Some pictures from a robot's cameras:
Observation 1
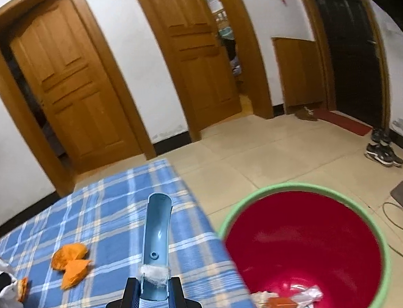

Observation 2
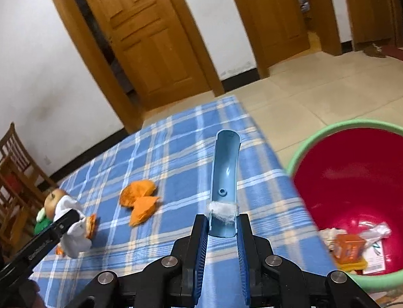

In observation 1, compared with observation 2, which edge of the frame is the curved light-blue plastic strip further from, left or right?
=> Right
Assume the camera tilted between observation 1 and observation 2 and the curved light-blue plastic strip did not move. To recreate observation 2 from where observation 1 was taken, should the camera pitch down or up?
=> Down
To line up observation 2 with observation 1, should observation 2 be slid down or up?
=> Down
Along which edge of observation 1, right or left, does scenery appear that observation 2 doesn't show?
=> Right
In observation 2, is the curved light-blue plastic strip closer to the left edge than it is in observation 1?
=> No
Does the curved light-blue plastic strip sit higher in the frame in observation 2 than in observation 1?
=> Yes
